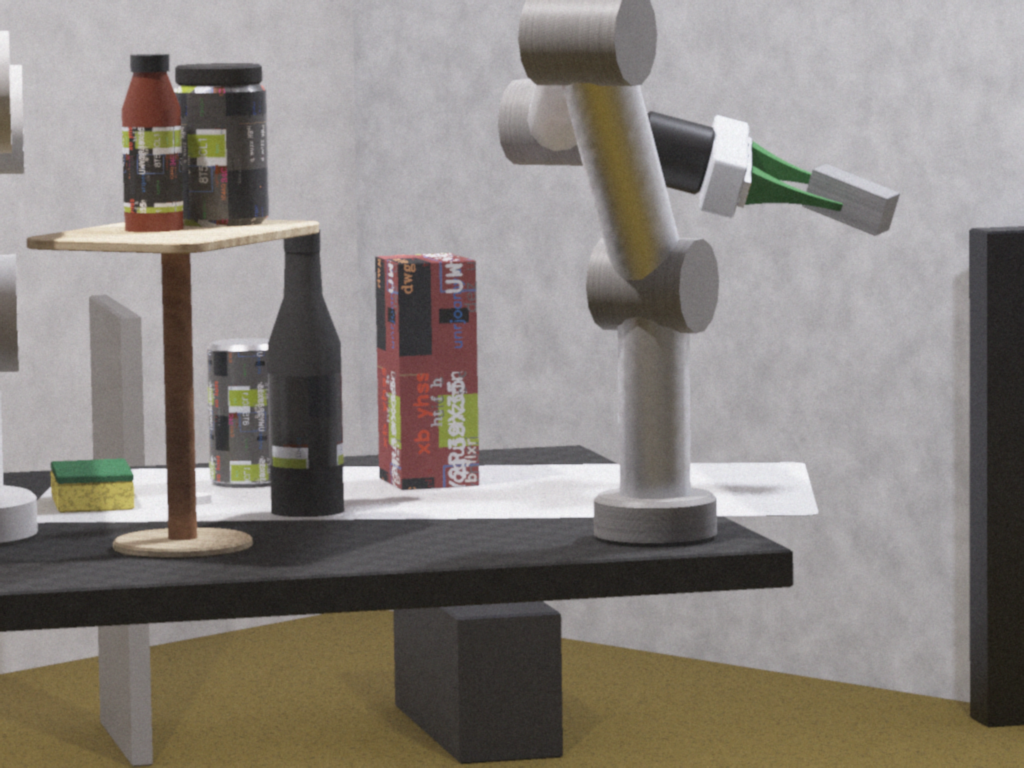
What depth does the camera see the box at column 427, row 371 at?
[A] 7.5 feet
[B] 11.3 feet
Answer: [B]
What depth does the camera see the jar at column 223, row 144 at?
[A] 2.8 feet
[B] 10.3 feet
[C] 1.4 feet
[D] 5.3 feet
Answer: [B]
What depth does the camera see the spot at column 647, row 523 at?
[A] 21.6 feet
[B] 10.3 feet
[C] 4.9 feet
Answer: [B]
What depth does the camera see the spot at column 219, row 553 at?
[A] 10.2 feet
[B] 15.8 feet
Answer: [A]
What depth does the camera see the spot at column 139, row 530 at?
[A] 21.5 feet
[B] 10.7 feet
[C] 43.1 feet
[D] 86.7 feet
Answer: [B]
